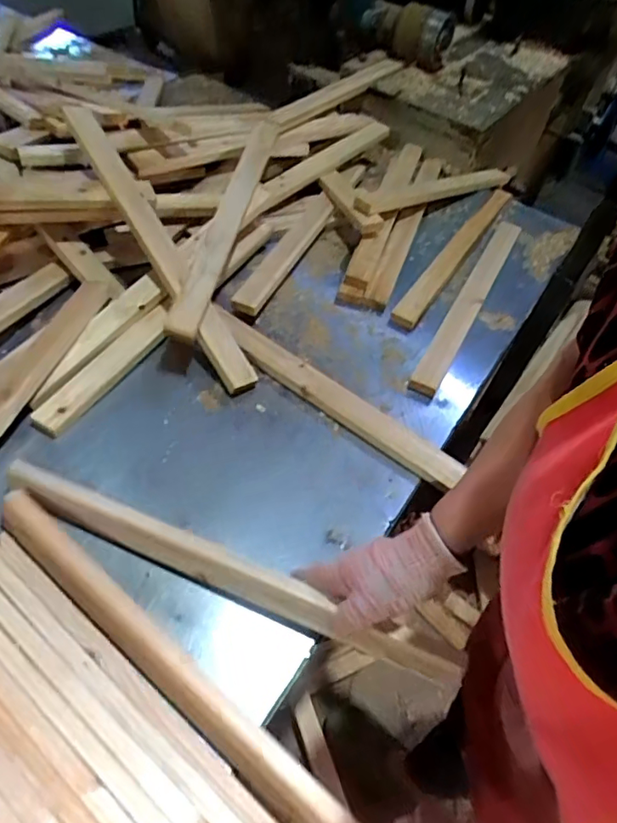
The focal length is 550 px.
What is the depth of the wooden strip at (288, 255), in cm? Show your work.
Edge pixels: (330, 203), (238, 314)
Physical size ≈ 24.4 cm
Size in the image = √((330 - 238)² + (314 - 203)²) = 144 px
Depth = focal length · physical size / size in the image = 550 · 24.4 / 144 = 93.2 cm
